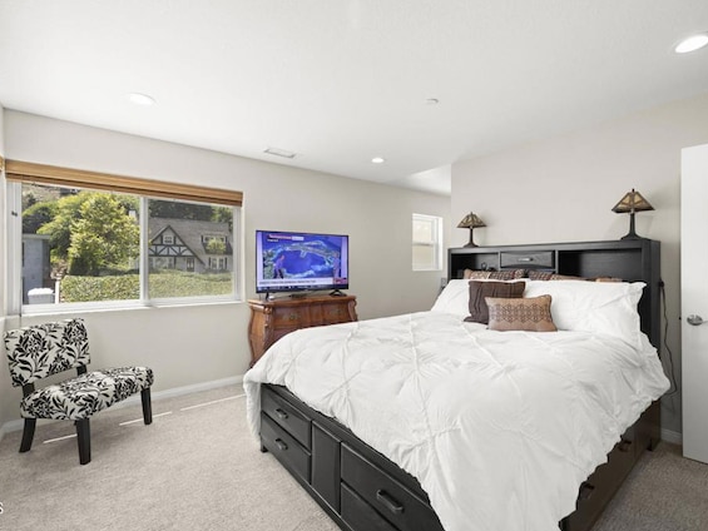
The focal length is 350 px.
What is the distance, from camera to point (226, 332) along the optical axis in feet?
12.3

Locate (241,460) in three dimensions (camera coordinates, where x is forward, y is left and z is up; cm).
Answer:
(225, 74, -127)

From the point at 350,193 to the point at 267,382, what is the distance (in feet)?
10.3

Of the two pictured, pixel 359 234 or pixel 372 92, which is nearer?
pixel 372 92

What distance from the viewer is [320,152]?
3.70 m

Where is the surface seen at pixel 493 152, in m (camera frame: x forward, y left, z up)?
(3.75, -1.50, 1.23)

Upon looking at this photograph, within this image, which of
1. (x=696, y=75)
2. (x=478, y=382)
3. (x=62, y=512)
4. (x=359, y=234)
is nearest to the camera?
(x=478, y=382)

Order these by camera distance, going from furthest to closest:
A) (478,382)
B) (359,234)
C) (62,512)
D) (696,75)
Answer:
(359,234)
(696,75)
(62,512)
(478,382)

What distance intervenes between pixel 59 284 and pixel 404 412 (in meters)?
3.23

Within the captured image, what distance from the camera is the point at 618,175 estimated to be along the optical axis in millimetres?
2888

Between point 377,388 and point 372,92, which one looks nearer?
point 377,388

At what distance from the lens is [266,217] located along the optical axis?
4.01m

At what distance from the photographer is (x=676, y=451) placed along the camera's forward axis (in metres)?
2.41

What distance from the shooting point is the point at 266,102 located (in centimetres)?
256

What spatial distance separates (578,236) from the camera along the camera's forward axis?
312 cm

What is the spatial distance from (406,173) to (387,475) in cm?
379

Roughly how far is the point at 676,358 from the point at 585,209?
1.33 metres

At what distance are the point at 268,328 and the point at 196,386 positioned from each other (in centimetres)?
94

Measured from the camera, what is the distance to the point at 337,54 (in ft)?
6.52

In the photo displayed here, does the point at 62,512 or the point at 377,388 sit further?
the point at 62,512

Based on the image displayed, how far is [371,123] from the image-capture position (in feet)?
9.71

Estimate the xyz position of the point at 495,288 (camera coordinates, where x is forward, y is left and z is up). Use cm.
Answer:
(270, -110, -18)

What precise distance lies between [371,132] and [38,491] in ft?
11.1
